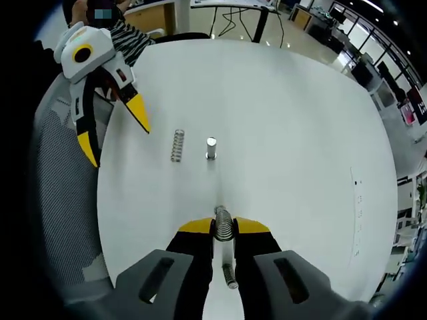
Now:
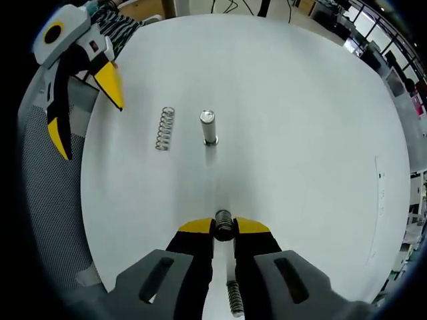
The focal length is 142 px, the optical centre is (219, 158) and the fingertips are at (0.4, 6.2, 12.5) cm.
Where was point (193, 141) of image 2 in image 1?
[197, 155]
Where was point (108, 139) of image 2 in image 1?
[125, 149]
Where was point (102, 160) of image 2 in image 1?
[119, 167]
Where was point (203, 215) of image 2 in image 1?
[203, 215]
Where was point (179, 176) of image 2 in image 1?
[187, 181]
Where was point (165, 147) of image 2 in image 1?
[177, 160]
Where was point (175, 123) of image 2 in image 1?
[184, 141]
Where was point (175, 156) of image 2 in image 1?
[185, 166]
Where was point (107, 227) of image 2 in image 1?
[121, 224]
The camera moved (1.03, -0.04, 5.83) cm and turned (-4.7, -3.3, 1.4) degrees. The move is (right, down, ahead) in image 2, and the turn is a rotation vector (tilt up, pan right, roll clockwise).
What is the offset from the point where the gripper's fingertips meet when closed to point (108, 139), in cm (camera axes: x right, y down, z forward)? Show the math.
In image 1: (125, 149)
Lens distortion: too large to triangulate
Estimated depth ≈ 15.9 cm
Right of the camera ≈ -16.1 cm
Down from the camera ≈ -2.8 cm
From the fingertips = (right, down, depth) − fingertips = (-16.1, -2.8, 15.9) − (0.4, 6.2, 12.5) = (-16.5, -9.0, 3.4) cm
Between the fingers? no
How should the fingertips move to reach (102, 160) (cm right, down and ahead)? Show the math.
In image 1: (119, 167)
Lens distortion: too large to triangulate
Estimated depth ≈ 15.2 cm
Right of the camera ≈ -16.7 cm
Down from the camera ≈ 0.3 cm
From the fingertips = (right, down, depth) − fingertips = (-16.7, 0.3, 15.2) − (0.4, 6.2, 12.5) = (-17.1, -5.9, 2.7) cm
Between the fingers? no
